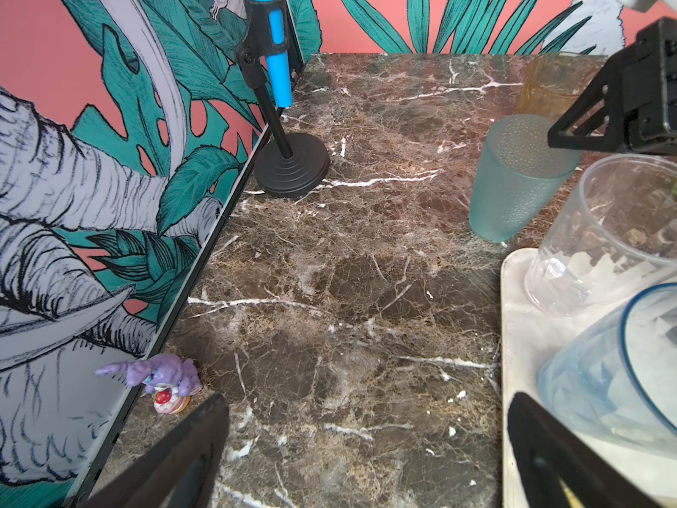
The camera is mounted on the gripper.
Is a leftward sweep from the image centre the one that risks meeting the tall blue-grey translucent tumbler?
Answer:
no
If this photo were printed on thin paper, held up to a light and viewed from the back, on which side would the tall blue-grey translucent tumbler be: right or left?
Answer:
left
